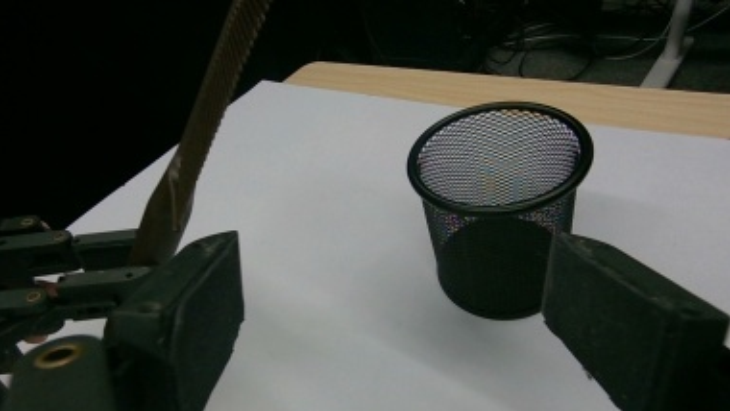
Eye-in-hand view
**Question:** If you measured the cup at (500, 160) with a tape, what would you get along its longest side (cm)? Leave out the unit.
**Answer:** 12.4

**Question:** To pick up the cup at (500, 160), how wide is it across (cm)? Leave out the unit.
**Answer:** 8.5

